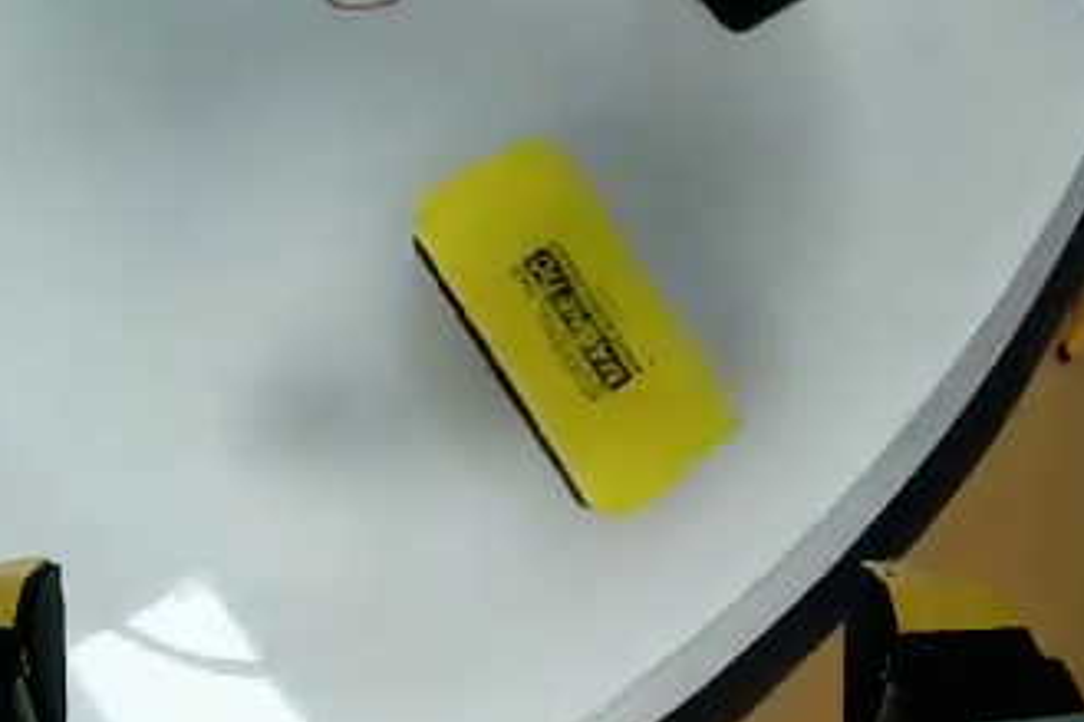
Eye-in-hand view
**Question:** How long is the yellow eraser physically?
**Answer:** 4.3 inches

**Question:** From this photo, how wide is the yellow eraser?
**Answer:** 2.0 inches

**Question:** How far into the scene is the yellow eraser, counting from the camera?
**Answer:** 7.4 inches

